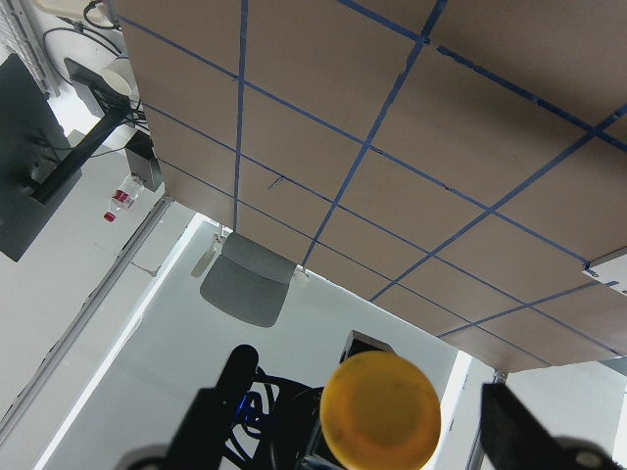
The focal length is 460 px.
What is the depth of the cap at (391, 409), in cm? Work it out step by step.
Actual span ≈ 5.4 cm
Edges: (319, 409), (440, 409)
Apparent span = 440 − 319 = 121 px
Depth = focal length × actual span / apparent span = 460 × 5.4 / 121 = 20.5 cm
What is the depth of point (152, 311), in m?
2.277
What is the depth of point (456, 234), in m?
0.891
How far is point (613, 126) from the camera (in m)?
0.538
